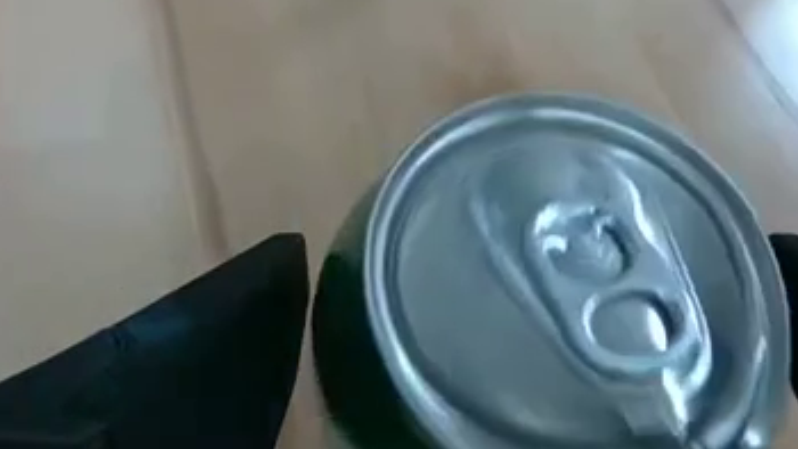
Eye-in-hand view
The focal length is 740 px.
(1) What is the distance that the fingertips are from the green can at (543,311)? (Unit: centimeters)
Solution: 2.6 centimeters.
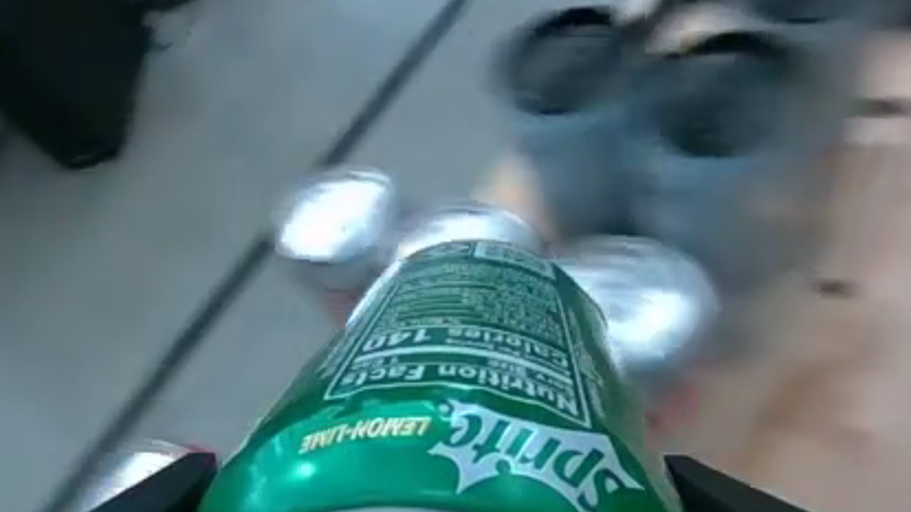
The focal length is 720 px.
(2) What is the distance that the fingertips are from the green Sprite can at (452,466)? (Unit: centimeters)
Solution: 4.0 centimeters.
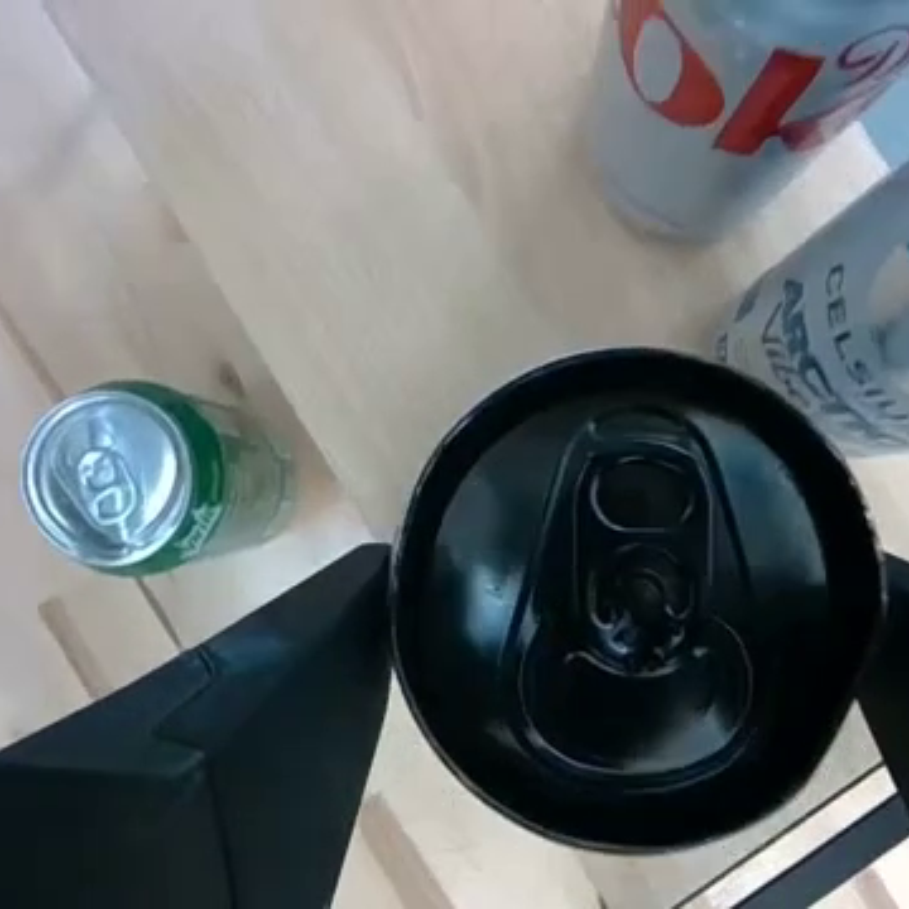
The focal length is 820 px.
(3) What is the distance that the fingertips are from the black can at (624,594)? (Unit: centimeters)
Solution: 2.0 centimeters.
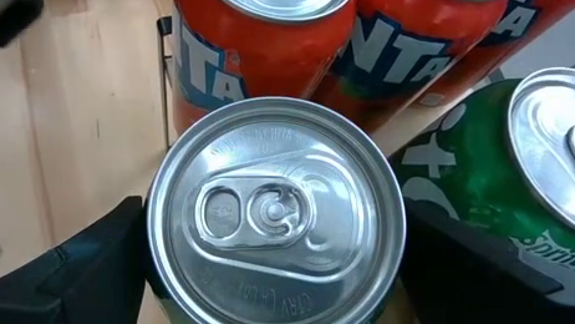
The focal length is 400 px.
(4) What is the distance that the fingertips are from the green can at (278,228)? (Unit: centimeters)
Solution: 2.1 centimeters.
